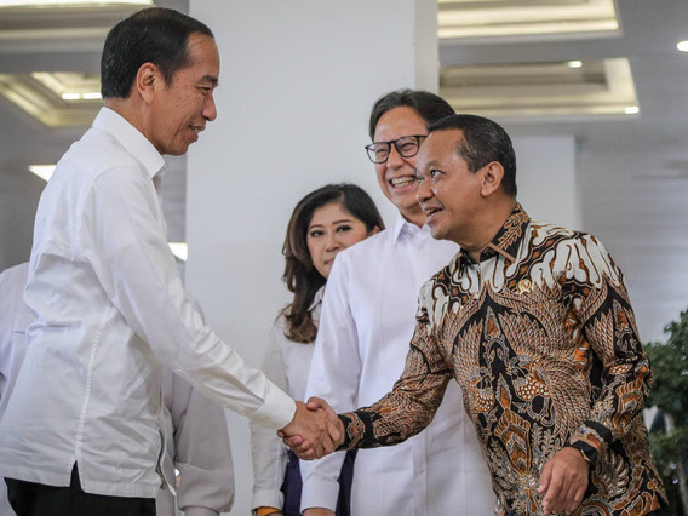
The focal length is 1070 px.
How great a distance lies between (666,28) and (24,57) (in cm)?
371

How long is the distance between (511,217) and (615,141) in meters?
6.44

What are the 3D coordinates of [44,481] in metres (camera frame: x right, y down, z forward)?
(-0.55, 0.41, 1.97)

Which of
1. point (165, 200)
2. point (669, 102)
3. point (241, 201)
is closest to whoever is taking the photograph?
point (241, 201)

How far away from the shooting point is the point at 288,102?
367cm

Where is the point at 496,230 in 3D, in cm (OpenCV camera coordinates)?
(32, -6, 229)

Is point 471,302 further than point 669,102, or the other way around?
point 669,102

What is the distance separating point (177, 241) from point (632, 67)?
21.8ft

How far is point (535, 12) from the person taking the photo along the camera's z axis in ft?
19.8

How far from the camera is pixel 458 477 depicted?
2.52 meters

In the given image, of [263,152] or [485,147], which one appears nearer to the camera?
[485,147]

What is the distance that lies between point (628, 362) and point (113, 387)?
3.21 feet

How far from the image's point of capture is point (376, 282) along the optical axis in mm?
2716

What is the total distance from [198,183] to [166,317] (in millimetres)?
1638

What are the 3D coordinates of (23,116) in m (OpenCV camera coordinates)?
(-2.44, -1.08, 8.23)

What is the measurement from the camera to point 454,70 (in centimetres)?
731

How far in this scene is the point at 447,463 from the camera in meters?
2.53

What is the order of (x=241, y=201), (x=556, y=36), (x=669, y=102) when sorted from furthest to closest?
(x=669, y=102) → (x=556, y=36) → (x=241, y=201)

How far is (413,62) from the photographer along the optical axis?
142 inches

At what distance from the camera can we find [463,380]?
224cm

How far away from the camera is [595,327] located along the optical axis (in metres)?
2.08

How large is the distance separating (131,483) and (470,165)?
0.97 metres

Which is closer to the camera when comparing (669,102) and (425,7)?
(425,7)
